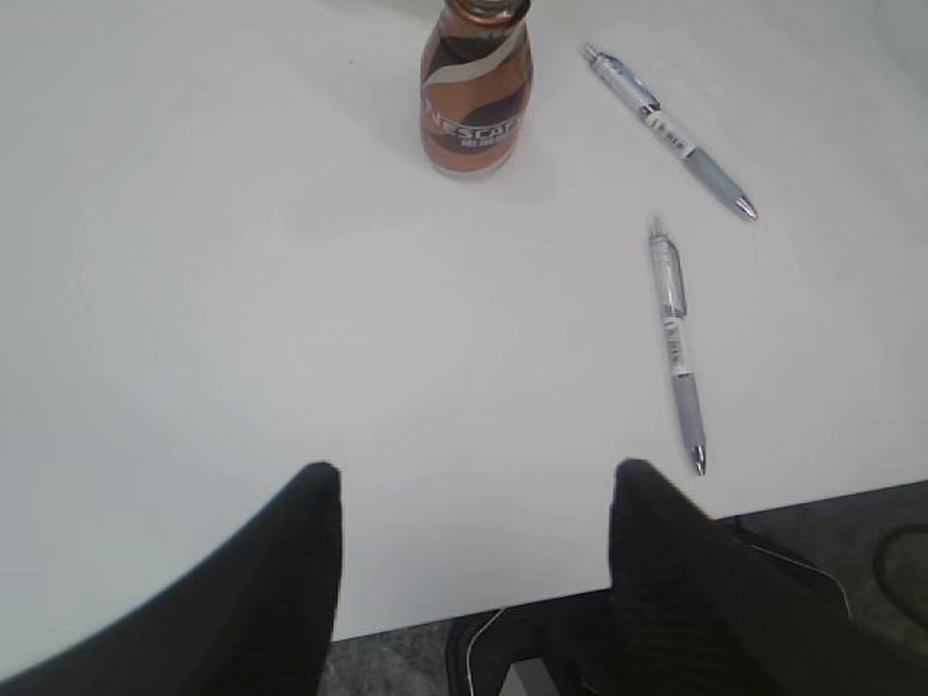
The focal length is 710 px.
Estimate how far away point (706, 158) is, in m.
0.433
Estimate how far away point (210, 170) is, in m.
0.416
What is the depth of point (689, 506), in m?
0.101
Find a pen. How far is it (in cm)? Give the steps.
Location: (606, 65)
Endpoints: (586, 44), (754, 218)
Apparent span = sqrt((754 - 586)^2 + (218 - 44)^2) = 242 px
Actual span ≈ 14.9 cm
Distance = focal length * actual span / apparent span = 710 * 14.9 / 242 = 43.7 cm
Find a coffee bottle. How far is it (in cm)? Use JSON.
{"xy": [479, 54], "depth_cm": 31.6}
